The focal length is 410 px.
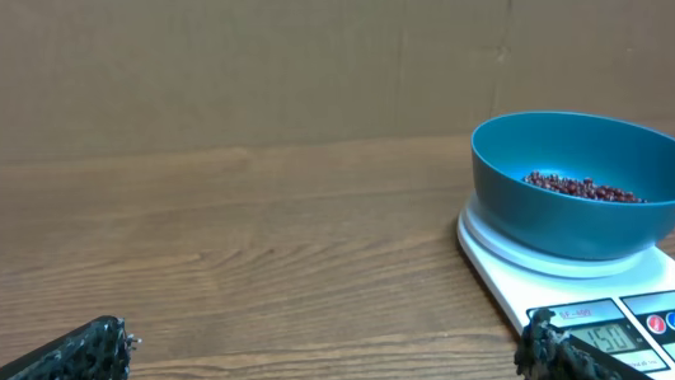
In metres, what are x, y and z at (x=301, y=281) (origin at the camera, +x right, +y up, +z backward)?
(-0.031, -0.080, -0.360)

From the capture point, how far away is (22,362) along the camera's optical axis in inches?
2.66

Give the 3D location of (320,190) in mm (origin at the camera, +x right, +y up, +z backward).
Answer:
(-20, 0, -500)

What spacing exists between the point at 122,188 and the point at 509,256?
44.9 centimetres

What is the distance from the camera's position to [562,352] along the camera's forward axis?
0.269 ft

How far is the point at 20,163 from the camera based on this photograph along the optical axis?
590 mm

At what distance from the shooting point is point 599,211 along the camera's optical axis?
10.66 inches

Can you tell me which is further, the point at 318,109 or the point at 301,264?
the point at 318,109

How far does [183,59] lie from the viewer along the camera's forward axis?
0.548 meters

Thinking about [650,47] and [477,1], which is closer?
[477,1]

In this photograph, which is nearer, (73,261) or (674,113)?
(73,261)

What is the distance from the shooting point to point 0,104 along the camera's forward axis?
0.550 meters

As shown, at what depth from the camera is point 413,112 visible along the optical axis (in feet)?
2.049

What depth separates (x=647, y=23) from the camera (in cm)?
59.7

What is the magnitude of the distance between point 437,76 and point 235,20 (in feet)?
0.953

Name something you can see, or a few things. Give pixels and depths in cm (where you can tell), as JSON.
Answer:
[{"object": "beans", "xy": [582, 188]}, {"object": "bowl", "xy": [582, 219], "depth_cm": 27.8}]

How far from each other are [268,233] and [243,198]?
0.271 ft

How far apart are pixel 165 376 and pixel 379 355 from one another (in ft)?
0.489
